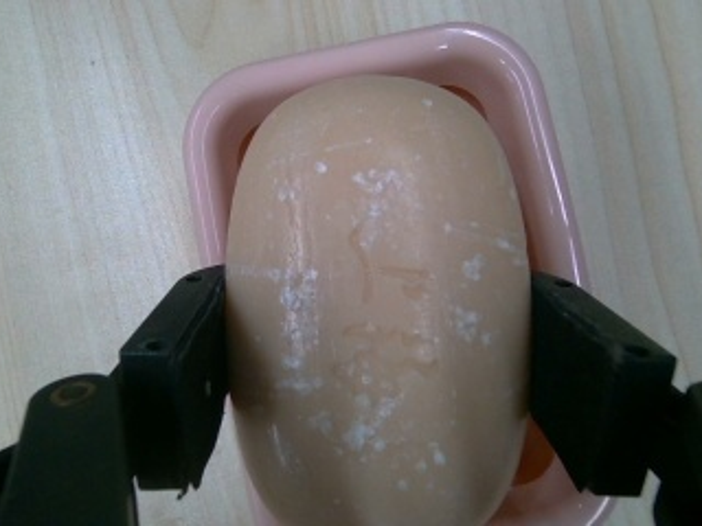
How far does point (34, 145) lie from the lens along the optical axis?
0.139 m

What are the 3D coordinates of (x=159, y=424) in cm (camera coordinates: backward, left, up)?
(-6.3, 2.6, -2.2)

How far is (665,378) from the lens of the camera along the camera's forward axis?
2.56 inches

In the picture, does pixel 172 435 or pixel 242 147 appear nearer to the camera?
pixel 172 435

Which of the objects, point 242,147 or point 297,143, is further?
point 242,147

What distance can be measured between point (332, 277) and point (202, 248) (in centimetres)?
4.8

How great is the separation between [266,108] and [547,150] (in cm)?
6.5

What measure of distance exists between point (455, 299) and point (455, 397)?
0.56 inches

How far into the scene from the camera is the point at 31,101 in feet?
0.458

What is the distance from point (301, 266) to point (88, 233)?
98mm

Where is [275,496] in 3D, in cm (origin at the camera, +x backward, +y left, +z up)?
(-7.5, 1.2, -3.7)

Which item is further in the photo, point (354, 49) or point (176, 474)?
point (354, 49)

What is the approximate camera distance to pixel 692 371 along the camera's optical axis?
0.473 feet

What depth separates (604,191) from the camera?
145 mm

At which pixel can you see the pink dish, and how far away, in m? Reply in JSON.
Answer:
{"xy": [209, 121], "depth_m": 0.108}

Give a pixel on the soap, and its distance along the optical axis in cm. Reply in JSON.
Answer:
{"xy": [376, 305], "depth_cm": 7.0}

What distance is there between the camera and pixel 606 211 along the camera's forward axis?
14.4cm

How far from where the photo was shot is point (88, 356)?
5.42 inches

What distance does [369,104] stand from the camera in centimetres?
7.9
